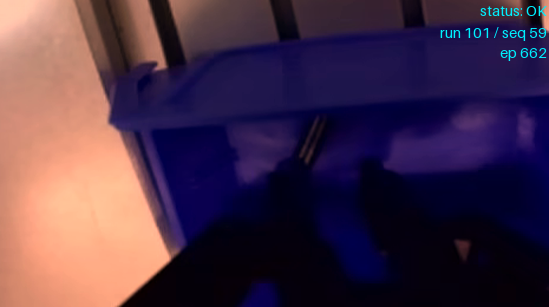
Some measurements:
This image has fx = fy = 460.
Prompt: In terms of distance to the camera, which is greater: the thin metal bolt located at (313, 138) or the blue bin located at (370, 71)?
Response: The thin metal bolt

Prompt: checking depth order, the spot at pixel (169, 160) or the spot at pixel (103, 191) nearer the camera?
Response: The spot at pixel (169, 160)

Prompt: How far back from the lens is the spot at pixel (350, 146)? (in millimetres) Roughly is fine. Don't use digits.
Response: One hundred eighty-eight millimetres

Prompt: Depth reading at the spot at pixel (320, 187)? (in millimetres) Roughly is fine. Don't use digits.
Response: Two hundred one millimetres

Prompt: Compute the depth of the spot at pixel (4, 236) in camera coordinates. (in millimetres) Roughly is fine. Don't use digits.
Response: Two hundred forty-eight millimetres

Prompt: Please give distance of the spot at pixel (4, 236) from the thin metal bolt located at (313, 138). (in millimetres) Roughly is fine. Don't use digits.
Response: Two hundred seven millimetres

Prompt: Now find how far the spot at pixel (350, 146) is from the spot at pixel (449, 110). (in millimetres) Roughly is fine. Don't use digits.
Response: Forty-four millimetres

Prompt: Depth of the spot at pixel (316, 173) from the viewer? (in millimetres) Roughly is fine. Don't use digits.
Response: One hundred ninety-six millimetres

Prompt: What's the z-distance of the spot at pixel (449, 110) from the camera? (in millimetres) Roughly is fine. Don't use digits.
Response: One hundred seventy-five millimetres

